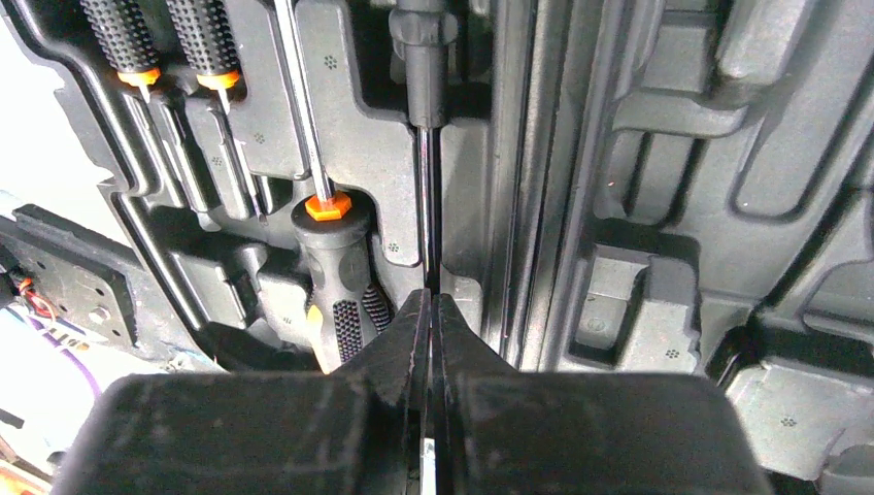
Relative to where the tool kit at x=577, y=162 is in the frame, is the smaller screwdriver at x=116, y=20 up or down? up
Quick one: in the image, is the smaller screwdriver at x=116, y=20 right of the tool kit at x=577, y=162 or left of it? left
